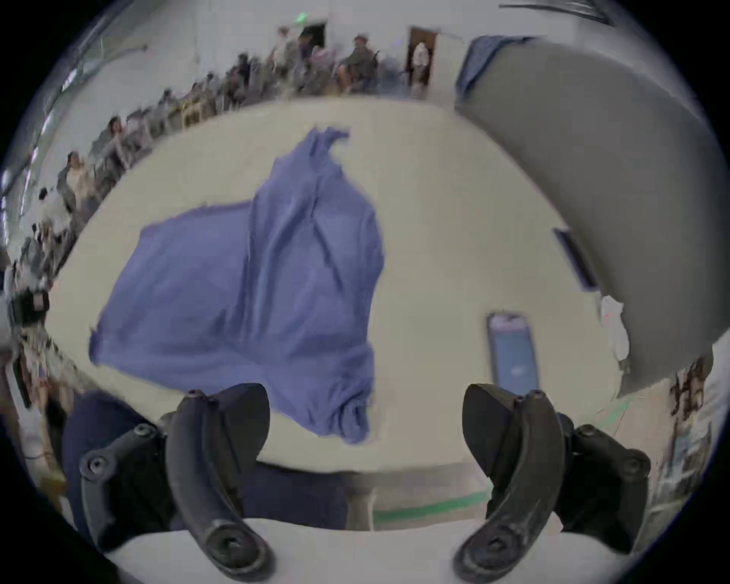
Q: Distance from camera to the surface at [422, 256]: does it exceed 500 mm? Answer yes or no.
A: No.
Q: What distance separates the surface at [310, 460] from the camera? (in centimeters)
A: Maybe 18 cm.
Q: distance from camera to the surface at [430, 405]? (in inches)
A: 8 in or so.
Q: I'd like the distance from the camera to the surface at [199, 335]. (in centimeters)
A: Its depth is about 23 cm.
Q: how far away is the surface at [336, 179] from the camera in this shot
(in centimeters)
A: Roughly 40 cm.
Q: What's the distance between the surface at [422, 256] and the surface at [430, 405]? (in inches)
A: Roughly 8 in in a straight line.
